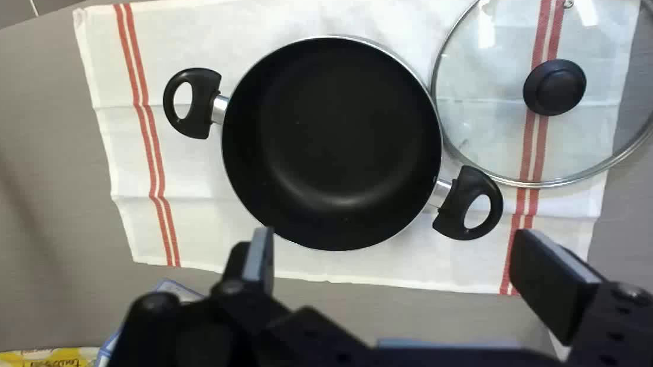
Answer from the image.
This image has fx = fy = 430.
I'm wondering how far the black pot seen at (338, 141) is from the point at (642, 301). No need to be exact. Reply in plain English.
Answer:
Looks like 0.48 metres.
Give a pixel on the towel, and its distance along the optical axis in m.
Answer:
(205, 185), 0.65 metres
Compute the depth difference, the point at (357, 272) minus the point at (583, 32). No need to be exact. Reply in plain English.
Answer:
By about 0.18 metres.
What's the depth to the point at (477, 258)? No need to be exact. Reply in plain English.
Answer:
Looks like 0.62 metres.
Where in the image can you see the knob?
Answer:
(554, 87)
